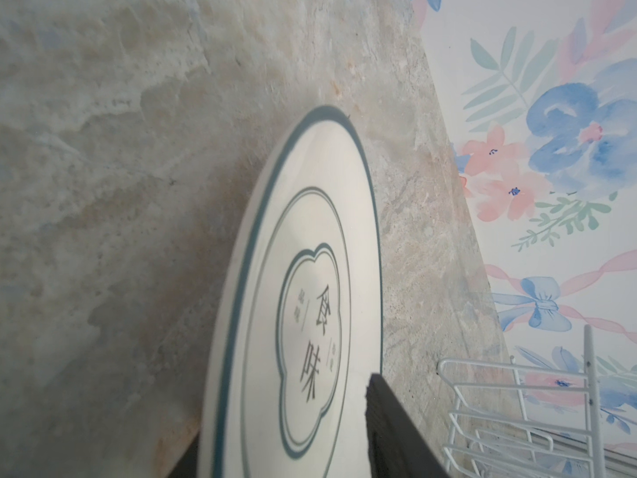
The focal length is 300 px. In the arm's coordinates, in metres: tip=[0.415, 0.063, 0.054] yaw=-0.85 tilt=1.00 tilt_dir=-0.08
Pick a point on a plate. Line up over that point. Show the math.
Plate: pixel (287, 432)
Going straight down, the gripper lands at: (230, 365)
Gap right in the picture ≈ 0.014 m
Gap up in the picture ≈ -0.023 m
Picture right, in the arm's axes = (cos(yaw), sin(yaw)) = (cos(-0.85), sin(-0.85)) = (0.660, -0.751)
Picture up, in the arm's axes = (-sin(yaw), cos(yaw)) = (0.751, 0.660)
Move = gap right × picture right + gap up × picture up = 0.014 × (0.660, -0.751) + (-0.023) × (0.751, 0.660) = (-0.008, -0.026) m
New position = tip + move = (0.415, 0.063) + (-0.008, -0.026) = (0.407, 0.037) m
Distance to move = √((-0.008)² + (-0.026)²) = 0.027 m
Lined up before moving (within 0.02 m)? 0.027 ≥ 0.02, so no
